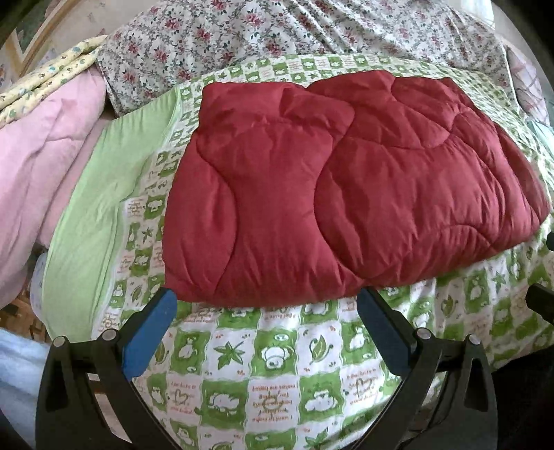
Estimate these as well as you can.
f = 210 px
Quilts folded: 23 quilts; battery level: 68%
Q1. checking depth order, the bed at (277, 373) or pixel (136, 219) nearer the camera?
A1. bed at (277, 373)

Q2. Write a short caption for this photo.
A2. Gripper facing a folded quilt on a bed

Q3. pixel (352, 61) vs pixel (322, 140), which is further away
A3. pixel (352, 61)

Q4. What's the depth of the red quilt at (346, 193) in this frame, in inches?
A4. 5.9

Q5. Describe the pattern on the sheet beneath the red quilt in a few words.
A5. Green and white checks with plant motifs

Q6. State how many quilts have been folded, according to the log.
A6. 23 quilts

Q7. At what distance from the camera does the green-checked sheet at (262, 360) appear, in inches?
A7. 6.1

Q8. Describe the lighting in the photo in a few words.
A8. Bright and fairly even

